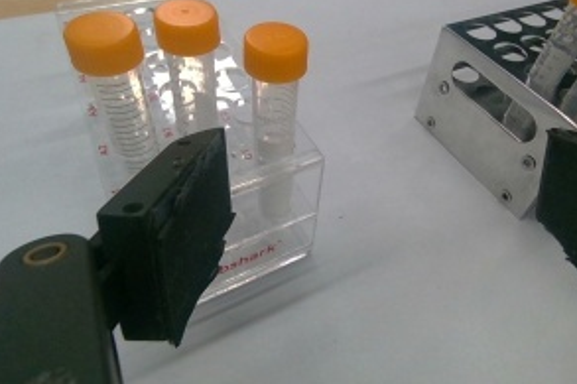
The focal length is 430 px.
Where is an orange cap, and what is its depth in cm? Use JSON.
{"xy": [188, 36], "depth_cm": 13.7}
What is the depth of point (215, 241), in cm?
8.9
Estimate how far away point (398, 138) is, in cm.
28.7
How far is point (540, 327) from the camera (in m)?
0.204
